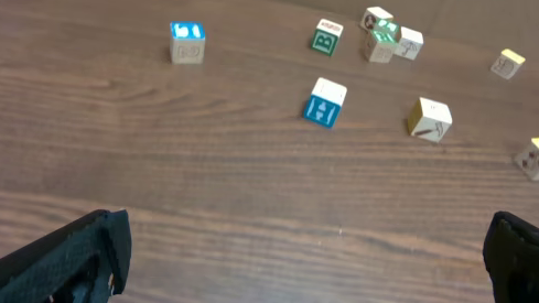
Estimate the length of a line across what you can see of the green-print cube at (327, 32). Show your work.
Physical size ≈ 3.8 cm
Endpoints: (320, 50), (332, 22)
Apparent size = √((332 - 320)² + (50 - 22)²) = 30 px
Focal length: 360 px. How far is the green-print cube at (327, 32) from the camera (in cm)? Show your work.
Depth = focal length · physical size / apparent size = 360 · 3.8 / 30 = 45.6 cm
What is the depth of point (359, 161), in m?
0.313
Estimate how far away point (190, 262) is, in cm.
21.1
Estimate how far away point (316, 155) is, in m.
0.304
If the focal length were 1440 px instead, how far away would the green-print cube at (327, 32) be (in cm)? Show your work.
Depth = focal length · physical size / apparent size = 1440 · 3.8 / 30 = 182.4 cm
